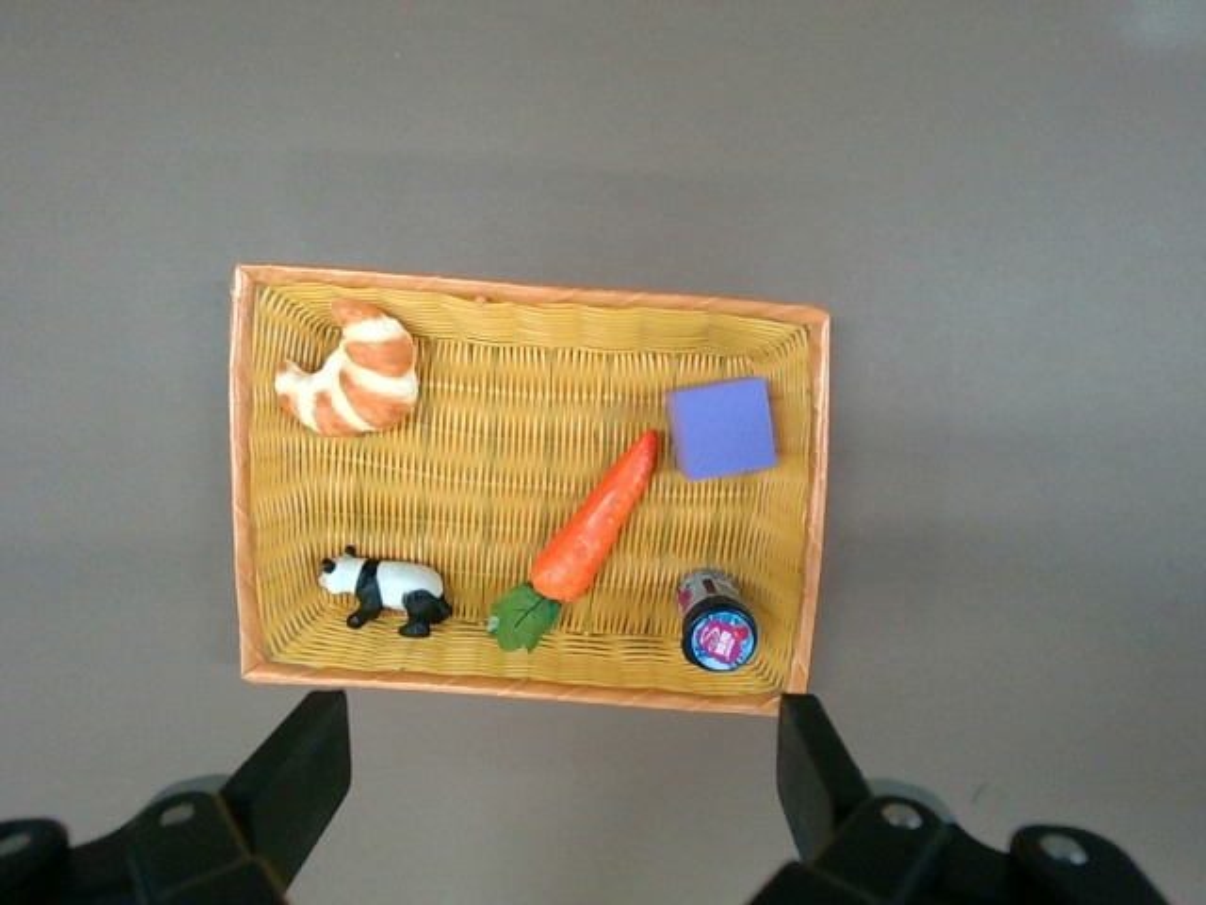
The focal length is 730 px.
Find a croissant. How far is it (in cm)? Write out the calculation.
Pixel: (366, 387)
Opposite edges: (312, 429), (399, 323)
Apparent size = √((399 − 312)² + (429 − 323)²) = 137 px
True size ≈ 9.6 cm
Depth = focal length × true size / apparent size = 730 × 9.6 / 137 = 51.2 cm
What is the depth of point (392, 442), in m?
0.55
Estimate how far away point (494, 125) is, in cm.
52.4
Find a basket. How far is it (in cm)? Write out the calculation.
Pixel: (541, 378)
Opposite edges: (233, 471), (821, 509)
Apparent size = √((821 − 233)² + (509 − 471)²) = 589 px
True size ≈ 39.7 cm
Depth = focal length × true size / apparent size = 730 × 39.7 / 589 = 49.2 cm
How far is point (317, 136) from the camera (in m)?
0.52
